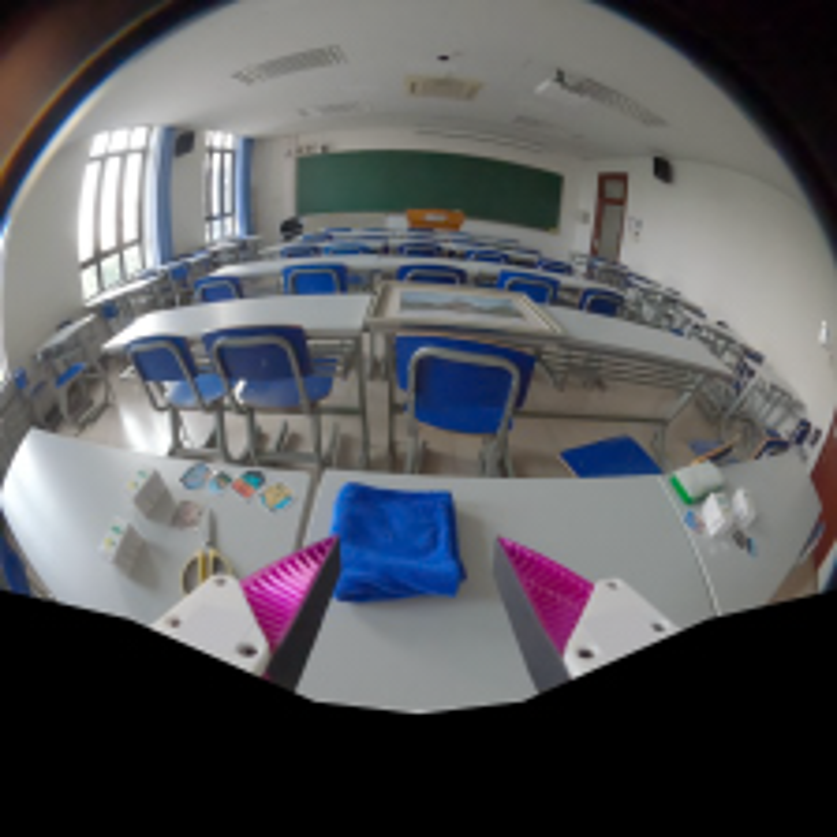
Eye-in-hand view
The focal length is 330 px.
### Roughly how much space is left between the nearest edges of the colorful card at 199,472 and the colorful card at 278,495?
0.109m

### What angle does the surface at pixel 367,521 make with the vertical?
75 degrees

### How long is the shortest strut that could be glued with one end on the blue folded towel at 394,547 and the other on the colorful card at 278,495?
0.088m

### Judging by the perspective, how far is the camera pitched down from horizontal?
37 degrees

